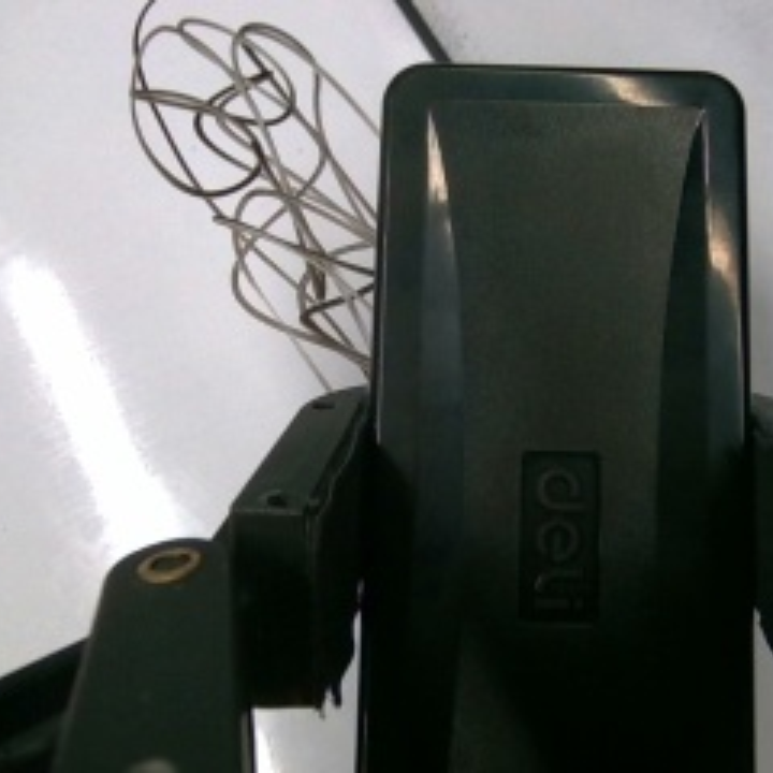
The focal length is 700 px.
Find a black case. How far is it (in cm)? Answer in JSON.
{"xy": [558, 571], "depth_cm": 7.6}
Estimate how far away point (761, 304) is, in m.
0.15
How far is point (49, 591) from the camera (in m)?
0.13
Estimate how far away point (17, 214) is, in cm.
14.8
